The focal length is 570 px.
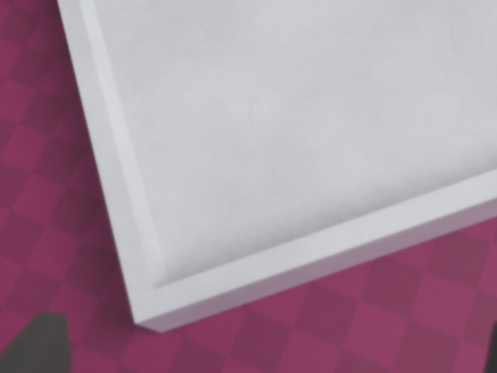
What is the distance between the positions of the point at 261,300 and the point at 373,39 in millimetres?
86

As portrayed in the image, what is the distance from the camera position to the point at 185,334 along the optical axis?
6.19 inches

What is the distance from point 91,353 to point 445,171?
0.364 feet

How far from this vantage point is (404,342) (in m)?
0.15

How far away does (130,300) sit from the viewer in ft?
0.46

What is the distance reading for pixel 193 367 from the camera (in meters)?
0.15

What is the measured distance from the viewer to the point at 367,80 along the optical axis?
172mm

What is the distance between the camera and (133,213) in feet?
0.48

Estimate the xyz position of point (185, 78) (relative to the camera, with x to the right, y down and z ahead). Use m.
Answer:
(-0.020, -0.034, 0.182)

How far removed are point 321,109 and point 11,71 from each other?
0.11 m

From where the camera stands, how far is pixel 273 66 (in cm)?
17.8

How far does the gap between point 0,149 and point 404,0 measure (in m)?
0.14

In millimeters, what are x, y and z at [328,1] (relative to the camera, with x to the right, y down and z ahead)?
(26, -59, 183)

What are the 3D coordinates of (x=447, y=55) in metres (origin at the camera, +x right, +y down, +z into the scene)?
(0.059, -0.039, 0.171)

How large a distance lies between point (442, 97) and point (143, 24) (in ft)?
0.32

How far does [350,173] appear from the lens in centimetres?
16.3

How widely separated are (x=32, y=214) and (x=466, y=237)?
0.13 m

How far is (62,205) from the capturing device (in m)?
0.18
